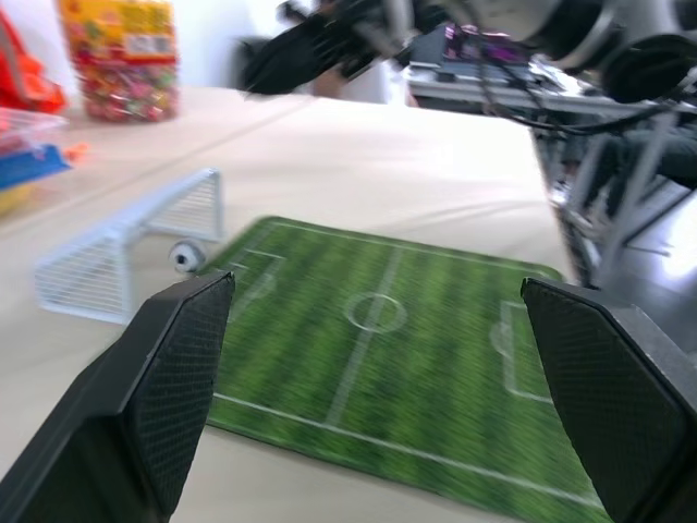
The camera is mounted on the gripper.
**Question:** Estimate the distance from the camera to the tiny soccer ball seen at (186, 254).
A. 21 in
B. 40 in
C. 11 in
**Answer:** C. 11 in

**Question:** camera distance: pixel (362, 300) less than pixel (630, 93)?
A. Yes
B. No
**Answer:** A. Yes

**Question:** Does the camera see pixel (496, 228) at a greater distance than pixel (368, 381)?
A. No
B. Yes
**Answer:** B. Yes

